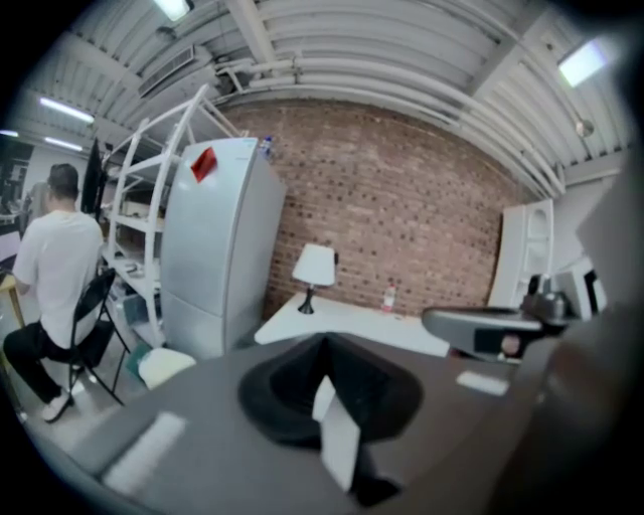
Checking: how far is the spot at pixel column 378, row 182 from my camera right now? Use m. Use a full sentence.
The range from the camera to the spot at pixel column 378, row 182 is 1.087 m.
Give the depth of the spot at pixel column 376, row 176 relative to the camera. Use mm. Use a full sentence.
Looking through the camera, the spot at pixel column 376, row 176 is about 1086 mm away.
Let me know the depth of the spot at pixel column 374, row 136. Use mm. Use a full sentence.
The range from the camera to the spot at pixel column 374, row 136 is 1066 mm.
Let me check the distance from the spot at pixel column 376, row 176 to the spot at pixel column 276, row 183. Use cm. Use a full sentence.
The direct distance between the spot at pixel column 376, row 176 and the spot at pixel column 276, row 183 works out to 77.0 cm.
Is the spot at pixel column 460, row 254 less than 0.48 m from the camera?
Nope
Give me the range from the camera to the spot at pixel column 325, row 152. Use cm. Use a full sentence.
In camera coordinates, the spot at pixel column 325, row 152 has a depth of 110.6 cm.
